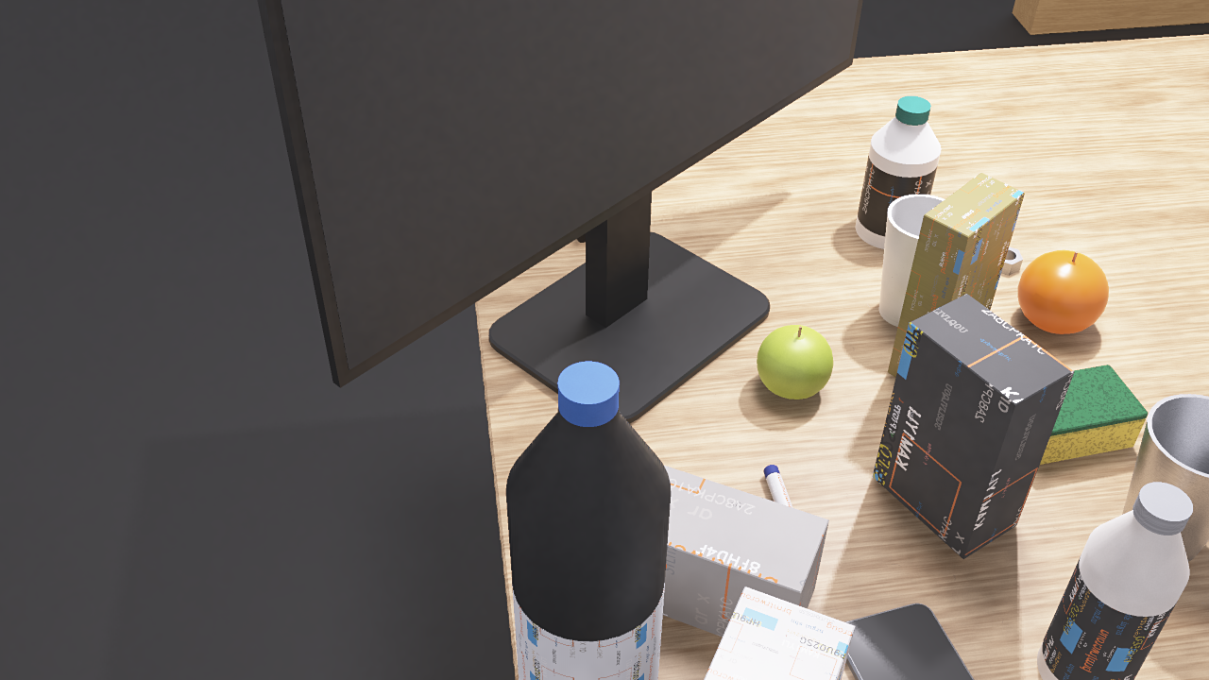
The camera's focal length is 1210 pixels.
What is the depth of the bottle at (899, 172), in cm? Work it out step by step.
Physical size ≈ 6.3 cm
Opposite edges: (866, 165), (933, 179)
Size in the image = √((933 - 866)² + (179 - 165)²) = 68 px
Distance from the camera = focal length × physical size / size in the image = 1210 × 6.3 / 68 = 112.1 cm
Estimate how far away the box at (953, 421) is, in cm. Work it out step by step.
Physical size ≈ 11.2 cm
Opposite edges: (891, 398), (1042, 455)
Size in the image = √((1042 - 891)² + (455 - 398)²) = 161 px
Distance from the camera = focal length × physical size / size in the image = 1210 × 11.2 / 161 = 84.2 cm
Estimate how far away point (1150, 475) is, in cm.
85.7
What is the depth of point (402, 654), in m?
1.666
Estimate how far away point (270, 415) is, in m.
2.001
